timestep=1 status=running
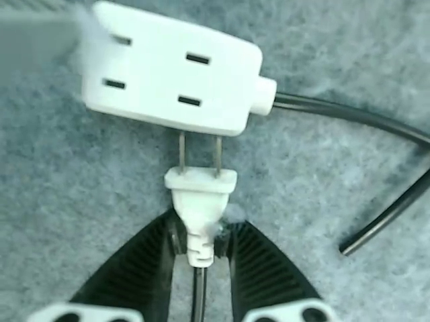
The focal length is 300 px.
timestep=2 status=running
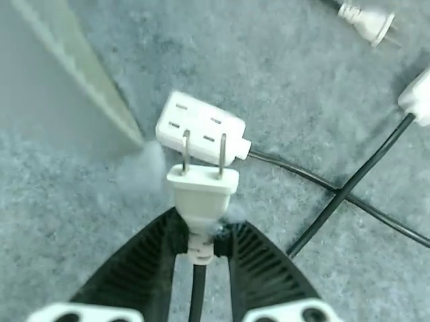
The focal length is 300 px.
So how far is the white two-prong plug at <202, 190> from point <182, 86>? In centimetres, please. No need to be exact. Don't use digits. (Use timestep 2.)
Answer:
twelve centimetres
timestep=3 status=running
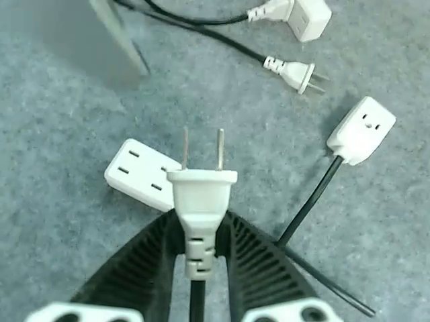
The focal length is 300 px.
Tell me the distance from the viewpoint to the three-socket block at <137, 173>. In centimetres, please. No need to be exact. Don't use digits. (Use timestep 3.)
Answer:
eighteen centimetres
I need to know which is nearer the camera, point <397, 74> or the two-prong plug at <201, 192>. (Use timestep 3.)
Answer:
the two-prong plug at <201, 192>
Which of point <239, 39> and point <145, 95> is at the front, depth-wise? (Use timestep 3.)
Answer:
point <145, 95>
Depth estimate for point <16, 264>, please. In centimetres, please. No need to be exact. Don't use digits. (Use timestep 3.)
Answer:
seventeen centimetres
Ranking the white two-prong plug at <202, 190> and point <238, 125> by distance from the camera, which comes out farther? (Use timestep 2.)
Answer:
point <238, 125>
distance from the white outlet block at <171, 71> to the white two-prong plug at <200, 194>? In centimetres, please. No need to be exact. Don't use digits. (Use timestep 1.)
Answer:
four centimetres
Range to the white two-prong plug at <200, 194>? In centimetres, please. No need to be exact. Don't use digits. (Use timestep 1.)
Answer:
ten centimetres
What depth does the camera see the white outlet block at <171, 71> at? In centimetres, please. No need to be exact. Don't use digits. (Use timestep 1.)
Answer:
seven centimetres
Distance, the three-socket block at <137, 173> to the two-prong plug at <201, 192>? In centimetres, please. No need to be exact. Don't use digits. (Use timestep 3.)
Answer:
nine centimetres
